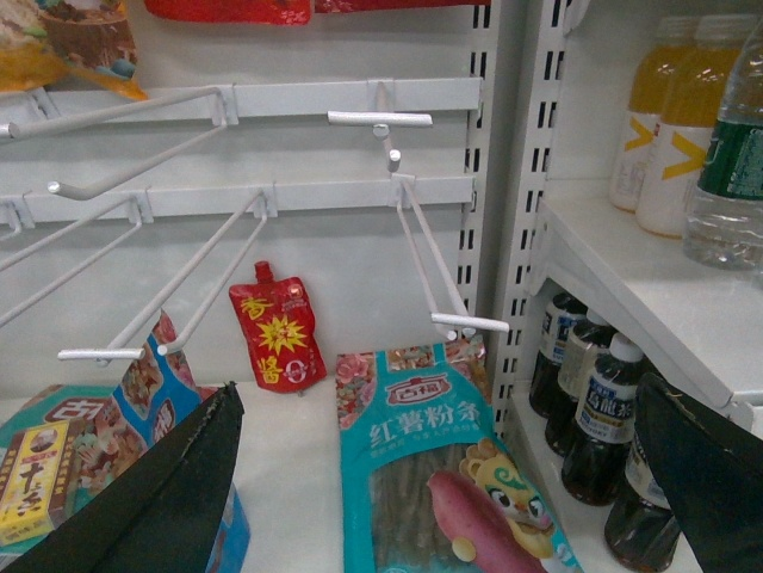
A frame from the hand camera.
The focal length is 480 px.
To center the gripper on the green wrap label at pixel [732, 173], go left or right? right
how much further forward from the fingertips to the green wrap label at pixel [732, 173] around 0.284 m
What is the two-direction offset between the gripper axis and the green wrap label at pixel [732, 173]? 0.251 m to the right; 0.031 m down
